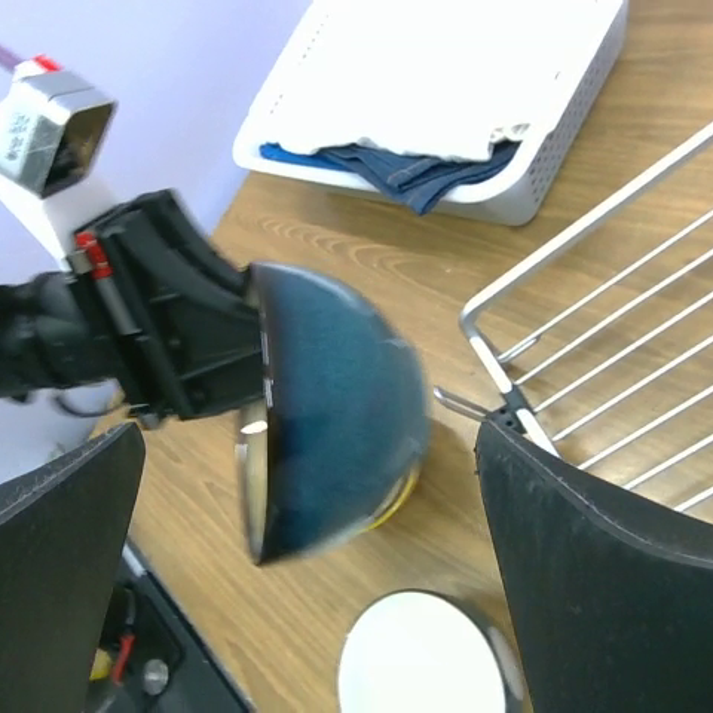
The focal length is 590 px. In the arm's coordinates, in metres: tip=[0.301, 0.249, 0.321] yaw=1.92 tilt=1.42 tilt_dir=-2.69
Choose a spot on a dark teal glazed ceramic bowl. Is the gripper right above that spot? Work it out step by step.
Dark teal glazed ceramic bowl: pixel (334, 438)
Spot straight below the gripper: (590, 583)
Error right in the picture ≈ -0.014 m
Error up in the picture ≈ 0.012 m
Picture right, in the arm's axes = (cos(yaw), sin(yaw)) = (cos(1.92), sin(1.92)) = (-0.342, 0.940)
Picture up, in the arm's axes = (-sin(yaw), cos(yaw)) = (-0.940, -0.342)
Move = error right × picture right + error up × picture up = -0.014 × (-0.342, 0.940) + 0.012 × (-0.940, -0.342) = (-0.006, -0.017) m
Goal = tip + move = (0.301, 0.249) + (-0.006, -0.017) = (0.295, 0.232) m
Length of the move = √((-0.006)² + (-0.017)²) = 0.018 m
Lined up (within 0.02 m)? 0.018 < 0.02, so yes
